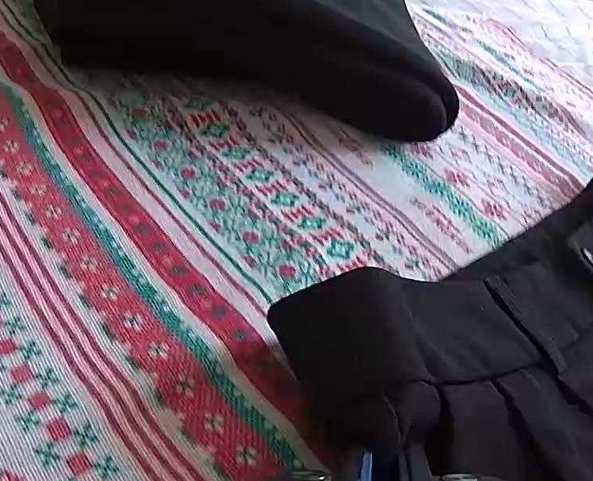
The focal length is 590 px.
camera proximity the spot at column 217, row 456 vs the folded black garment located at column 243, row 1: The spot at column 217, row 456
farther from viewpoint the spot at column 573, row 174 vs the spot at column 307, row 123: The spot at column 573, row 174
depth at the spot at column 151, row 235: 8.4 inches
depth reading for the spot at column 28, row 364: 6.2 inches
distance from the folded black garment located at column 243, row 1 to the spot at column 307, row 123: 3.3 inches
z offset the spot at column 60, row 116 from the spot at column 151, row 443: 3.6 inches
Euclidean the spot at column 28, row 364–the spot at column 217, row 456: 2.4 inches
